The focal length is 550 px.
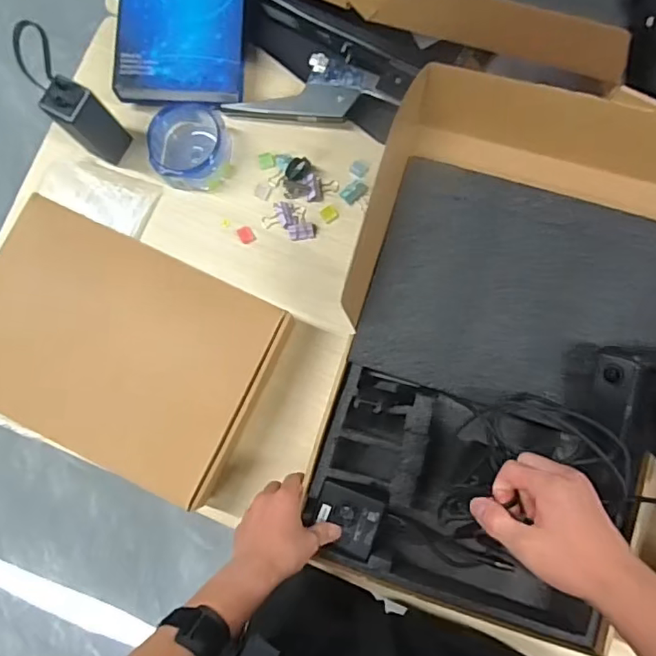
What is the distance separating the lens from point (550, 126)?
574mm

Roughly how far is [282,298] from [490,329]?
260 millimetres

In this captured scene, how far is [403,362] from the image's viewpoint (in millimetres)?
635

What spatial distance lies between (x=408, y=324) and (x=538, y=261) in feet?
0.520

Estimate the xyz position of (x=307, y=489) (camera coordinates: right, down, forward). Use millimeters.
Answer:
(-24, 188, 642)

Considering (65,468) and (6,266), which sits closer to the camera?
(6,266)

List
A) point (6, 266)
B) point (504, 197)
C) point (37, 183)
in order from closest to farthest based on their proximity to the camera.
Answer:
point (504, 197)
point (6, 266)
point (37, 183)

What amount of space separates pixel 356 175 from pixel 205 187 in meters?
0.210

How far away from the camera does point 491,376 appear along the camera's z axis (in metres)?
0.620

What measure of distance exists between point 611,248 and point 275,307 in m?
0.394

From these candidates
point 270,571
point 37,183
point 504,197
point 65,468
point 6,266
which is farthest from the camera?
point 65,468

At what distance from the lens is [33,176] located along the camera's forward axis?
30.40 inches

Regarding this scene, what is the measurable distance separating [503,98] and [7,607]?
162.2 centimetres

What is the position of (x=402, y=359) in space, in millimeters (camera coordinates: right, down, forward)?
(86, 36, 634)

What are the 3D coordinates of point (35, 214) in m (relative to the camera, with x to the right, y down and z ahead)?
(-0.356, -0.138, 0.670)

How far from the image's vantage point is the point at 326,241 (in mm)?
745

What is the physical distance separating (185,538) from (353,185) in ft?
3.613

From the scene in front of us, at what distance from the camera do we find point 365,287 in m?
0.613

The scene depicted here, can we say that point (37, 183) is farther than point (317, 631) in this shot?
Yes

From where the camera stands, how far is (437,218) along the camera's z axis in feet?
2.018

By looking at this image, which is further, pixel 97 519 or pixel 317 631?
pixel 97 519

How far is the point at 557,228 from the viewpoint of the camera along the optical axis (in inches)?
23.97

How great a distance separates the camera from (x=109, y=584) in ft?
4.653
